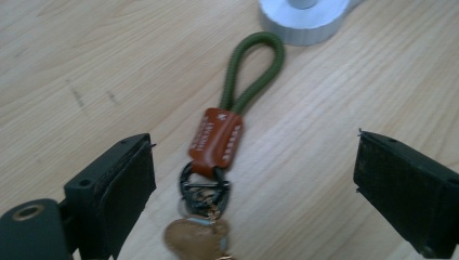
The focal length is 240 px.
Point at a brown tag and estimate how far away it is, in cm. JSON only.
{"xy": [214, 144], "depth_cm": 13.1}
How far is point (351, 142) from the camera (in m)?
0.133
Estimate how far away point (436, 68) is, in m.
0.141
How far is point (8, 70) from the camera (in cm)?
18.5
